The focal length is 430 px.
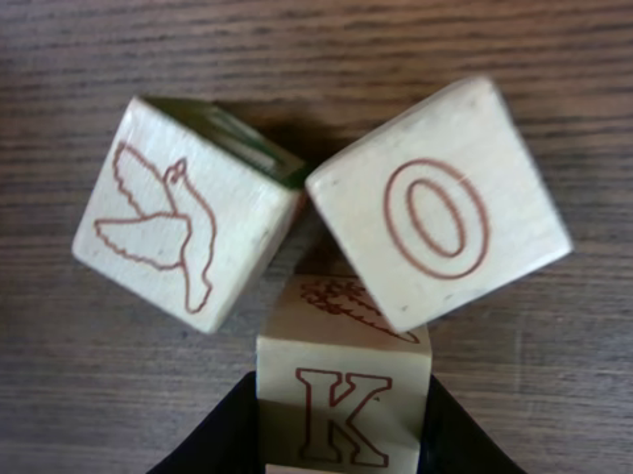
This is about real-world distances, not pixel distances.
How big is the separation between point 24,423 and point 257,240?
11.0cm

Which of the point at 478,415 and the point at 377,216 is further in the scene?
the point at 478,415

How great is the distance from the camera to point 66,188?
0.105m

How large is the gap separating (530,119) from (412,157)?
0.039 m

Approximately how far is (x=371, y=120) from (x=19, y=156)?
0.083m

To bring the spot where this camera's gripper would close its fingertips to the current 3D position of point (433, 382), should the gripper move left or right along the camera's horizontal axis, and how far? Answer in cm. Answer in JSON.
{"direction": "right", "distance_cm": 1.8}

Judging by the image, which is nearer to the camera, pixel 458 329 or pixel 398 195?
pixel 398 195

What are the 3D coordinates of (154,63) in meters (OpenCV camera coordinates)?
(-0.034, -0.037, 0.093)

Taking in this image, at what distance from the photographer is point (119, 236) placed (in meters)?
0.071

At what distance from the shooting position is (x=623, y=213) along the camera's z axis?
0.085m

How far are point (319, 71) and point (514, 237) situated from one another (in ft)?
0.169

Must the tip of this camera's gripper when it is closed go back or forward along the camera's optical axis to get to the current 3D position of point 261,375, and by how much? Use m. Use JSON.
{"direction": "back", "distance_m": 0.019}

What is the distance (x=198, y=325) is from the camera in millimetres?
74

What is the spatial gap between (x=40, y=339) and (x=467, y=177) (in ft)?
0.387

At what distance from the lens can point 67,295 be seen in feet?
0.371

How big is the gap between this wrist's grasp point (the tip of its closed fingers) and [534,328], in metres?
0.047

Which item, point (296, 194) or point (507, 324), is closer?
point (296, 194)

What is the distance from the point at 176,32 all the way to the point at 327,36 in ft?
0.105

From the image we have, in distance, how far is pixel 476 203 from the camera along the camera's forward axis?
0.199 feet

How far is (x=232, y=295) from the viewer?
2.81 inches

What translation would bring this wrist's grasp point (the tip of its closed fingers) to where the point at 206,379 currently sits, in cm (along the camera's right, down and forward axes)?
(-3.4, 0.3, 1.9)

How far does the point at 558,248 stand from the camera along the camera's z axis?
0.061 meters

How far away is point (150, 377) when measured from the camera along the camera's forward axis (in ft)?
0.381

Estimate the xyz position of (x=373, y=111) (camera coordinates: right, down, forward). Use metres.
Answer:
(0.012, -0.026, 0.088)

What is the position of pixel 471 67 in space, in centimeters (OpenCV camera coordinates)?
(3.1, -3.3, 8.2)
